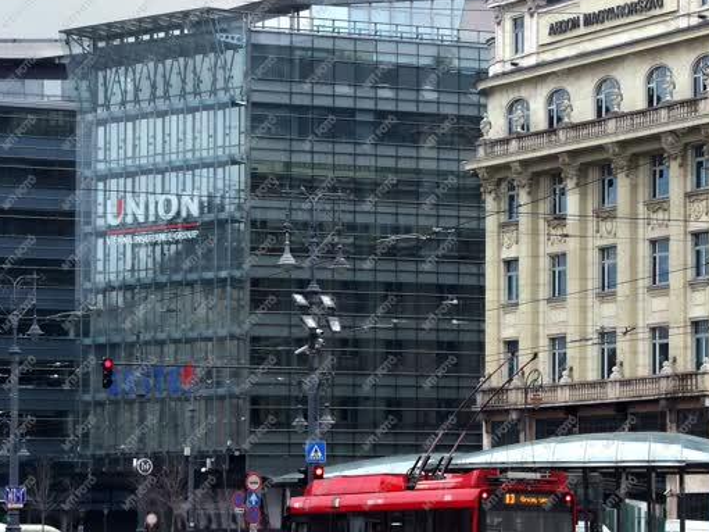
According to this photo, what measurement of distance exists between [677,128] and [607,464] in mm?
24974

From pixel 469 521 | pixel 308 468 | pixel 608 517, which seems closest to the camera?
pixel 469 521

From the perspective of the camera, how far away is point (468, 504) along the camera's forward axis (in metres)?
47.5

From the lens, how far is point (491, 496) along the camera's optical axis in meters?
47.4

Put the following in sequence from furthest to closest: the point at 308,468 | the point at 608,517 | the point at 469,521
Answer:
the point at 608,517
the point at 308,468
the point at 469,521

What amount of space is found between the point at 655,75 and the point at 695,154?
3.62 metres

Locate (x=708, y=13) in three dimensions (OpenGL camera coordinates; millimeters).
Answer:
(11773, 8403, -76751)

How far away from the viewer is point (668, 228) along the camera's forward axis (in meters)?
79.0

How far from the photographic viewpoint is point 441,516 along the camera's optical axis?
1910 inches

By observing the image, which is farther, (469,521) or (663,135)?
(663,135)

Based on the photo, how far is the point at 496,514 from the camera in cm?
4747

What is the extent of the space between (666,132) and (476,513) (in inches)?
1306

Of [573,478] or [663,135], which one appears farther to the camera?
[663,135]

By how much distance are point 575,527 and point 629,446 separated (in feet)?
23.3

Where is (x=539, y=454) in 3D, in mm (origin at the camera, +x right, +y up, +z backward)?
(4644, -4749, -58023)

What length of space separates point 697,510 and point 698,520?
7.23ft

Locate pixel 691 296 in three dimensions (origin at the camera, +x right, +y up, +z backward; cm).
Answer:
(1137, -103, -7776)

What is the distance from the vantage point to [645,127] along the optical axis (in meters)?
79.0

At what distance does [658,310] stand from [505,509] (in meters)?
32.9

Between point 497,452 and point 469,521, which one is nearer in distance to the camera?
point 469,521

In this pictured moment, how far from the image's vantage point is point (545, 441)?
60.1 metres

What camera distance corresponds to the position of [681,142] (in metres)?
77.8

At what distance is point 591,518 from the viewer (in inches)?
2270
